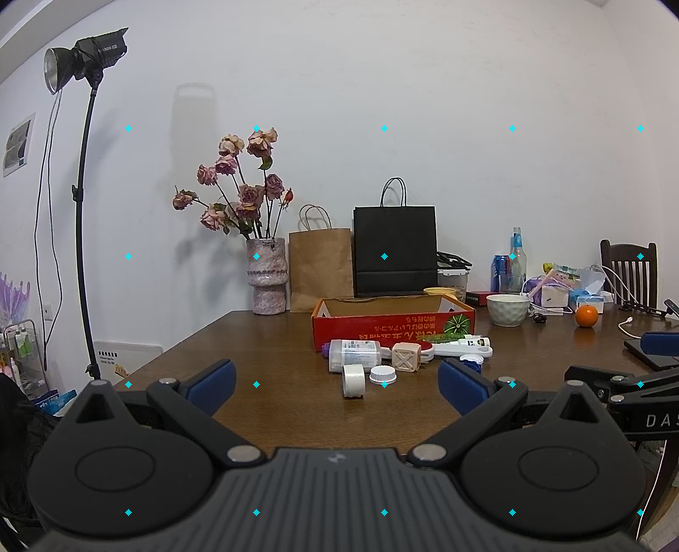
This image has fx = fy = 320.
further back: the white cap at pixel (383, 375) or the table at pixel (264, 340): the table
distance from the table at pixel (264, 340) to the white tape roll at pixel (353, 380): 36.8 cm
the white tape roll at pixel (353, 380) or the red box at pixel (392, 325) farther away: the red box
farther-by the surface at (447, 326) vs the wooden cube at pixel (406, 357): 11.0 cm
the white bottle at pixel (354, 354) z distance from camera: 49.1 cm
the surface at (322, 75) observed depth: 100.6 cm
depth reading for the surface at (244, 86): 101.6 cm
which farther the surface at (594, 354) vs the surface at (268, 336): the surface at (268, 336)
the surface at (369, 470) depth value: 5.5 cm
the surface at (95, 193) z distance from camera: 107.5 cm
